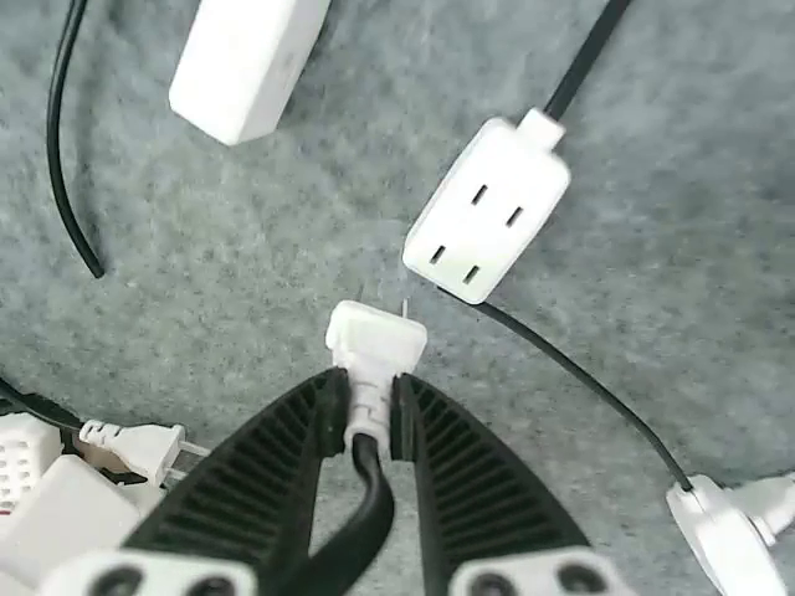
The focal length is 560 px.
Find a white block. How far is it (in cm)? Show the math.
Position in the image: (250, 57)
Endpoints: (188, 38), (297, 80)
Span in pixels = √((297 − 188)² + (80 − 38)²) = 117 px
Physical span ≈ 3.2 cm
Distance = focal length × physical span / span in pixels = 560 × 3.2 / 117 = 15.3 cm
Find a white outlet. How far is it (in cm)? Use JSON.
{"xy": [486, 212], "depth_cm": 16.8}
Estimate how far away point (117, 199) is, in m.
0.20
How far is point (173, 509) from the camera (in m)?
0.09
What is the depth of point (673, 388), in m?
0.21
